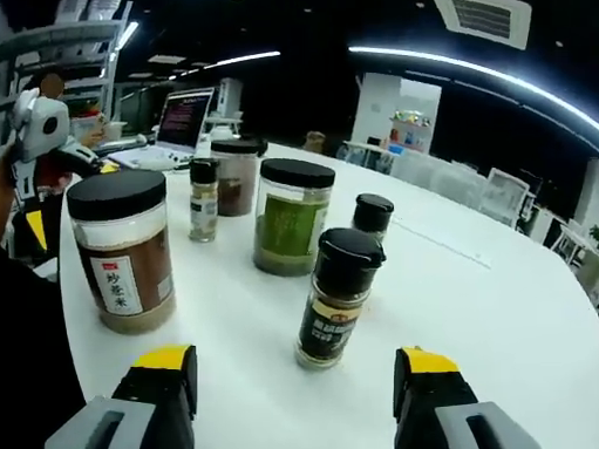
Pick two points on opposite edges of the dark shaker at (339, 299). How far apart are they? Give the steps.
Real span ≈ 3.5 cm
Opposite edges: (309, 293), (363, 304)
Span in pixels = √((363 - 309)² + (304 - 293)²) = 55 px
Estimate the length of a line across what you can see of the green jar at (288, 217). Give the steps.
Real span ≈ 7.3 cm
Opposite edges: (257, 211), (324, 224)
Span in pixels = √((324 - 257)² + (224 - 211)²) = 68 px
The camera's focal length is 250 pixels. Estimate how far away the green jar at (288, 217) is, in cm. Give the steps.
Distance = focal length × real span / span in pixels = 250 × 7.3 / 68 = 26.8 cm
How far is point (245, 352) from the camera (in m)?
0.18
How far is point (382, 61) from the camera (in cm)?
378.2
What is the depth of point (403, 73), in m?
3.88
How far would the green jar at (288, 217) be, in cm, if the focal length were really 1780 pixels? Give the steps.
Distance = focal length × real span / span in pixels = 1780 × 7.3 / 68 = 191.1 cm
